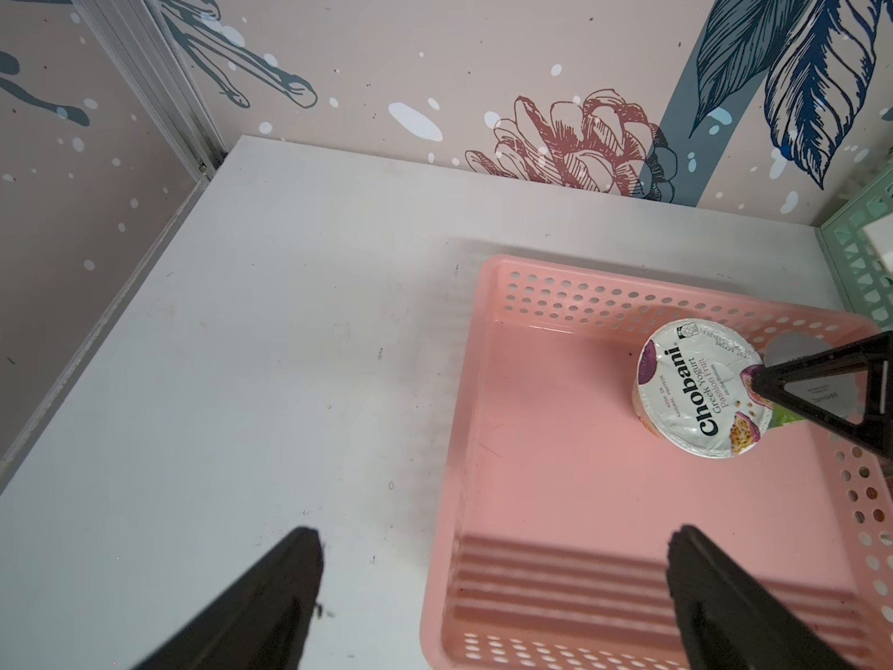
Is the Chobani yogurt at (697,403) less than 100 mm away from the gripper tips or not? Answer yes or no.
No.
Say whether the pink basket at (571,494) is less than 100 mm from the pincer tips. Answer yes or no.
No.
